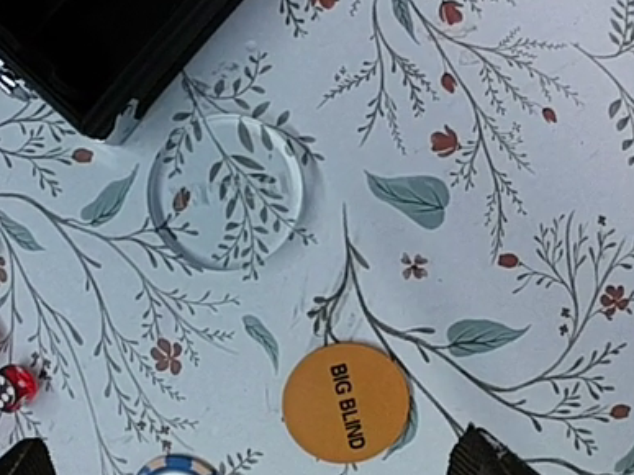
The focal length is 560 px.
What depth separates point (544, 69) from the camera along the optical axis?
0.700 ft

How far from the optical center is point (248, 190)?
0.21 metres

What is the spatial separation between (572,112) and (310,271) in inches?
4.96

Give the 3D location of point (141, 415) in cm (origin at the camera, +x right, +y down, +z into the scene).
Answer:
(-7.0, 7.4, 21.3)

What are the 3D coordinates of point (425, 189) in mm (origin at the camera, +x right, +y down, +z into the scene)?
(42, -18, 213)

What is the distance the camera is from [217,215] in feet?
0.69

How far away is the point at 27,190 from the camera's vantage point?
0.22 m

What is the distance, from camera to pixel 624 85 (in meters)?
0.21

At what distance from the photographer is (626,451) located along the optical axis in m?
0.21

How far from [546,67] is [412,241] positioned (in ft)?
0.30

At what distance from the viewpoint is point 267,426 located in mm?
211

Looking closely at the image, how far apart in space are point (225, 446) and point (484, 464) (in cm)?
14.7

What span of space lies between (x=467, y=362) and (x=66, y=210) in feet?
0.57

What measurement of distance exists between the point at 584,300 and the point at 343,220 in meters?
0.10

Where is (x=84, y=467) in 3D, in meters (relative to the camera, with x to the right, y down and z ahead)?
(-0.097, 0.102, 0.213)

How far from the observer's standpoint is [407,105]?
214mm

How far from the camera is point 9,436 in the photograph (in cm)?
21.4

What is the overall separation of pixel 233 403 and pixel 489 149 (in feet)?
0.46
